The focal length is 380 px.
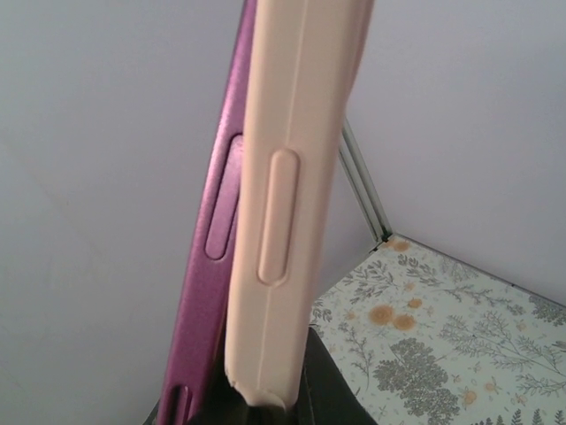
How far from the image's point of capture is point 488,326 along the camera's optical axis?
51.2cm

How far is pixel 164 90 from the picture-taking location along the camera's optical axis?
1.786 ft

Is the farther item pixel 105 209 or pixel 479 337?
pixel 105 209

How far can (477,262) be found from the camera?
60.0cm

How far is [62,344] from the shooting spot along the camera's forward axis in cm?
57.6

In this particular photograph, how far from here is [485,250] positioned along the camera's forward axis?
563 millimetres

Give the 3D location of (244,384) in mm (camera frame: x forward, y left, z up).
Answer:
(62, 6, -29)

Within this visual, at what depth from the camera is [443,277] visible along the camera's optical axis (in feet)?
2.01

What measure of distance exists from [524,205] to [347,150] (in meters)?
0.32

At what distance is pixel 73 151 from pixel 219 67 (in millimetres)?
242

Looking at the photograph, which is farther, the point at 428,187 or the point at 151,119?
the point at 428,187

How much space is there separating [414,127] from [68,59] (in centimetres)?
46.8

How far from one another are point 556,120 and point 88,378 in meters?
0.72

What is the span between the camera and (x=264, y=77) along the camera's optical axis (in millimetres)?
53

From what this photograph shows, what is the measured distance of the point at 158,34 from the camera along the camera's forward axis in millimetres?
521

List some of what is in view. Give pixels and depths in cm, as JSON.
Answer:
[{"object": "pale pink case", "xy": [286, 177], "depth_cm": 5.6}, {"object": "magenta phone", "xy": [211, 266], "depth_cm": 6.6}]

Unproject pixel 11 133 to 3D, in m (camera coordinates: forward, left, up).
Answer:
(0.475, 0.349, 0.101)

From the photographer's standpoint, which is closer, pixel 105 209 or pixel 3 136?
pixel 3 136
